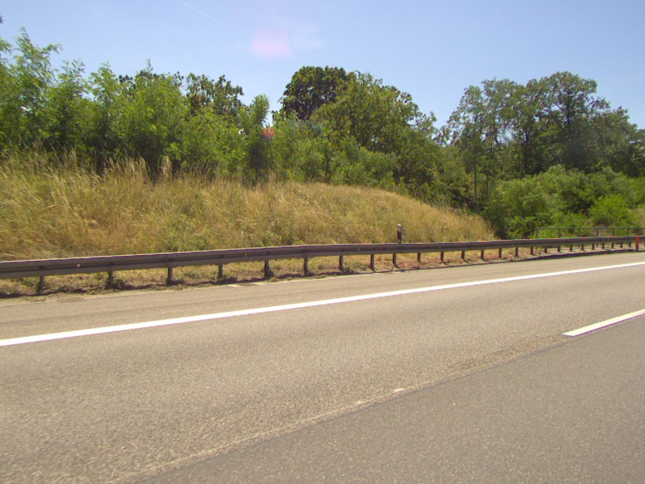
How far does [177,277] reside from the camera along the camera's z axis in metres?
11.2

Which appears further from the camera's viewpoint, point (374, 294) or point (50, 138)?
point (50, 138)

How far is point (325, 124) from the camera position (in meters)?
34.2

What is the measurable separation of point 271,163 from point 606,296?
13157 mm

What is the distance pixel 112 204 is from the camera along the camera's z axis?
13.1 metres

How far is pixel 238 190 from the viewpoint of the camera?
16.5 meters

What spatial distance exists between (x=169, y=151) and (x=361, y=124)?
18259mm

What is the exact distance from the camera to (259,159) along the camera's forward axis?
20.3 m

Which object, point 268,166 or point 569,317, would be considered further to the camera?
point 268,166

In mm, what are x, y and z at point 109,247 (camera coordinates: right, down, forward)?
(-5141, 140, 12138)

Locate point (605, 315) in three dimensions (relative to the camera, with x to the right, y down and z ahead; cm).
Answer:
(431, 108, 860)

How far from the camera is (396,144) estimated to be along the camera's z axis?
32817mm

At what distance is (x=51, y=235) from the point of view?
1164 cm

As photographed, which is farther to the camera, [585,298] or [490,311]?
[585,298]

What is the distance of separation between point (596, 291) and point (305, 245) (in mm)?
6506

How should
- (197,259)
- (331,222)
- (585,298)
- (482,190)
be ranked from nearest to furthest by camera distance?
(585,298) → (197,259) → (331,222) → (482,190)

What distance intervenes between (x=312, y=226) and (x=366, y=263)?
102 inches

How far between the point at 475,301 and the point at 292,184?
11813mm

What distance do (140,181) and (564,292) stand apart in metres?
11.0

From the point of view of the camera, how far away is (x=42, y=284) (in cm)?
947

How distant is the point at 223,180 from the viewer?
18.0m

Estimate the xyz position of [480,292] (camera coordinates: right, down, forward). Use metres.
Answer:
(3.19, 0.98, 11.16)

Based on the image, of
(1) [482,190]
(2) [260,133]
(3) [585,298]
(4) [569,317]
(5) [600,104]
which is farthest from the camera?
(5) [600,104]
